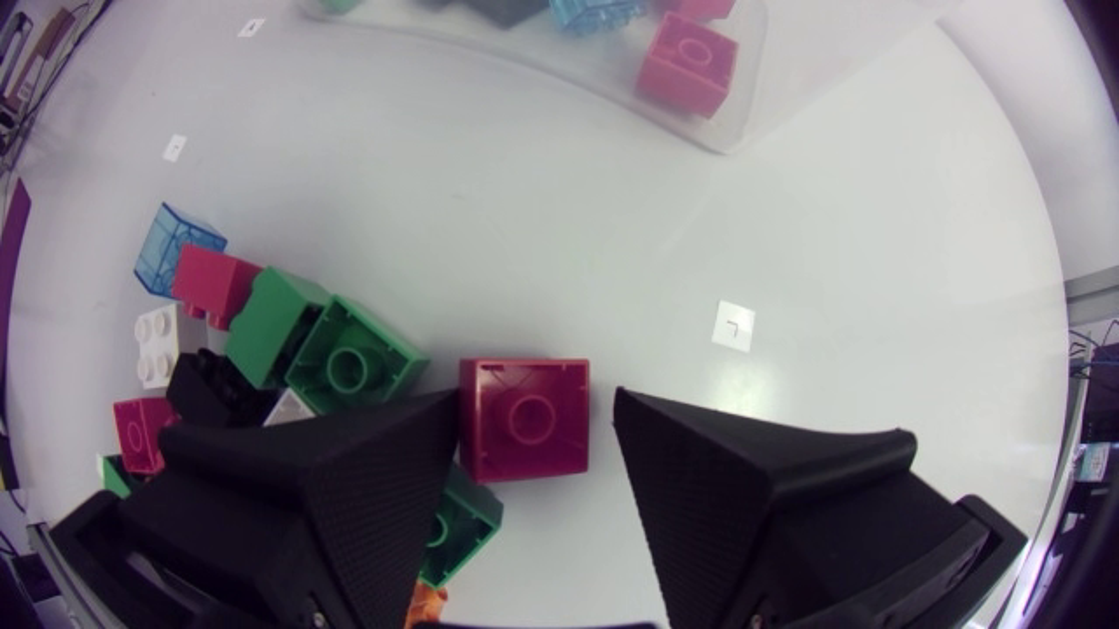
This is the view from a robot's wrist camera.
6 centimetres of clearance, enough for the dark red brick? Answer yes or no.
Yes

Estimate how far from the lens the dark red brick is. I need it in cm. A rough figure will do. Just the number.
11

